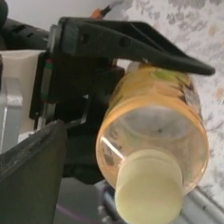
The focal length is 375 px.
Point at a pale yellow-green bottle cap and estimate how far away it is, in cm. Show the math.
Pixel: (147, 189)
Edge pixels: (115, 189), (183, 189)
Span in pixels = 183 - 115 = 68 px
Real span ~ 2.9 cm
Depth = focal length * real span / span in pixels = 375 * 2.9 / 68 = 16.0 cm
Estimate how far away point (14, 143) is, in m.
0.22
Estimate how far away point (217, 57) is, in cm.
57.3
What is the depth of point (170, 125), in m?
0.19
